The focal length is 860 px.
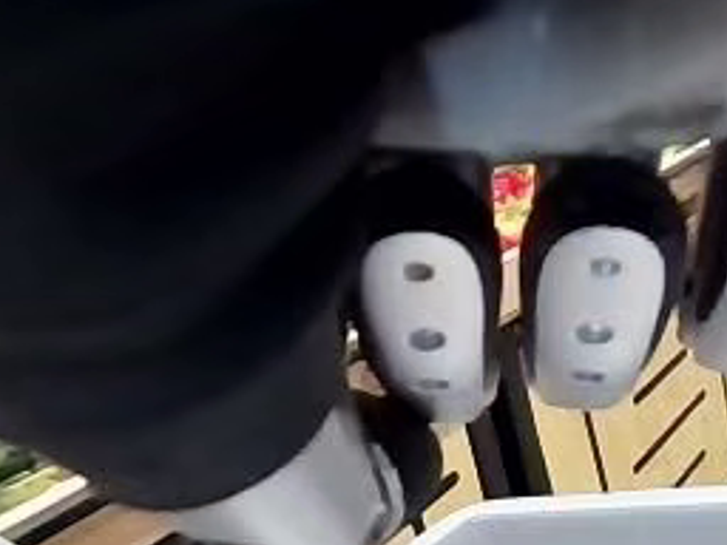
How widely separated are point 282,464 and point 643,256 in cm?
4.2

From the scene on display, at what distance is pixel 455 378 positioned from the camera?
10.0cm

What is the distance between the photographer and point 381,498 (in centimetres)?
10.0

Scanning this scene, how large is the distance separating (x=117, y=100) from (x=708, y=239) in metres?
0.063

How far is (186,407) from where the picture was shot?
7.3 centimetres

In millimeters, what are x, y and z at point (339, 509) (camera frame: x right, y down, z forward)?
(-3, 26, 93)

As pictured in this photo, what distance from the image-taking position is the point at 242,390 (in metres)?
0.073

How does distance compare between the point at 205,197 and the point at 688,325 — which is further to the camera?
the point at 688,325

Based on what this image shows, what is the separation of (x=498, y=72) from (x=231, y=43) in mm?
21

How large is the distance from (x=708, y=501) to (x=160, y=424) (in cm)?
22.4

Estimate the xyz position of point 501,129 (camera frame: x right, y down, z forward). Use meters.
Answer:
(0.011, -0.011, 0.070)

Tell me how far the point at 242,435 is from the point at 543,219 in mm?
38

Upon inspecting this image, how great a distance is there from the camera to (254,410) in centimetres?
7.6

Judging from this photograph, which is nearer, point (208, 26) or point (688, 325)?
point (208, 26)

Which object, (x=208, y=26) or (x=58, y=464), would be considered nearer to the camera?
(x=208, y=26)

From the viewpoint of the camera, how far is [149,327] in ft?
0.214

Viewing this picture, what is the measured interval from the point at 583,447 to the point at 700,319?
1.180 m

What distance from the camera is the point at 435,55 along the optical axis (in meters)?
0.067

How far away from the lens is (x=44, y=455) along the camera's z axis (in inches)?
3.08

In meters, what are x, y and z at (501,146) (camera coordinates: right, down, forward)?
(0.011, -0.010, 0.071)

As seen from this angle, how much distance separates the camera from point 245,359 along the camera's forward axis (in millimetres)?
71
